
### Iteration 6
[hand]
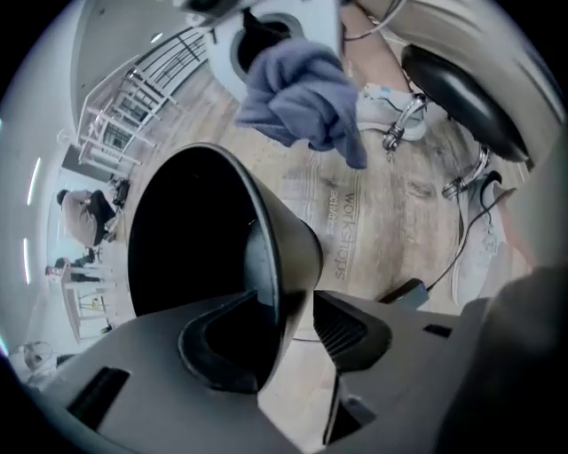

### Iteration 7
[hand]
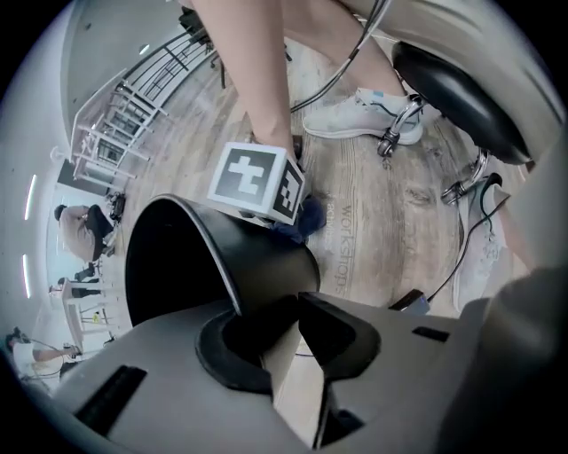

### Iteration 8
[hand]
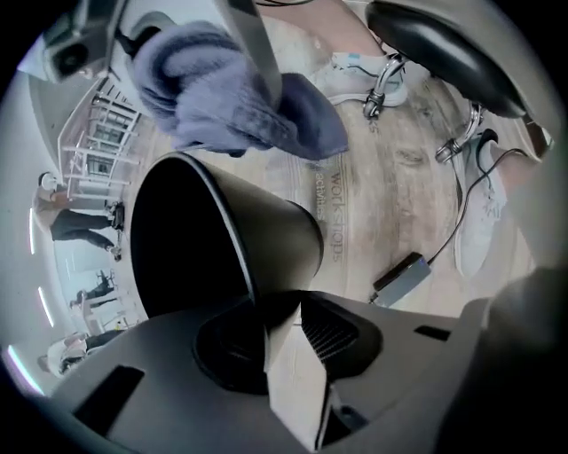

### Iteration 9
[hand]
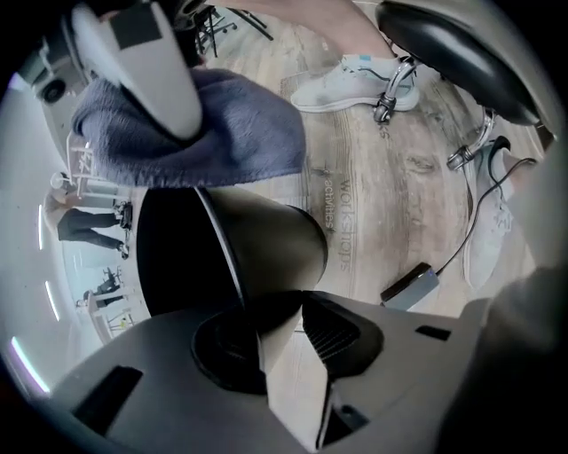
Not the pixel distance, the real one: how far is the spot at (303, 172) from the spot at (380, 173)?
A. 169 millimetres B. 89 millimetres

A

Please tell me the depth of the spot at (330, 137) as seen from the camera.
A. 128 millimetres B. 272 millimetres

B

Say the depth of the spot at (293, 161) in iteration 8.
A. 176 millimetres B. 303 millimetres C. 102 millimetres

B

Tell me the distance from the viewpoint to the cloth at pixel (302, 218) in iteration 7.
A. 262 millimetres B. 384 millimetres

A

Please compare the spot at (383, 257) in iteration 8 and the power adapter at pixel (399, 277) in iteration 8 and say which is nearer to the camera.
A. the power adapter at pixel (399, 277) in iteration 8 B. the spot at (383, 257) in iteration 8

A

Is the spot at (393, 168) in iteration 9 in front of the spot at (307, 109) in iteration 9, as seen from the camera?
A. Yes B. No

A

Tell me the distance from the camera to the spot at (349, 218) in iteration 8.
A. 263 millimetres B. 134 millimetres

A

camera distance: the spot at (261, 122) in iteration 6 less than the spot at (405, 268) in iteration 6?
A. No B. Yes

B

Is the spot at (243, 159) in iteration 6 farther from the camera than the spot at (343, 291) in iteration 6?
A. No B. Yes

B

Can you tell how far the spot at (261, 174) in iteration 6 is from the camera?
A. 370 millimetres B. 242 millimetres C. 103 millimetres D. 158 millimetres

A

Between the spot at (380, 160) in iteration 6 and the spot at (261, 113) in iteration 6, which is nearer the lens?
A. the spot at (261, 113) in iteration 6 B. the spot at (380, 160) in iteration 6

A

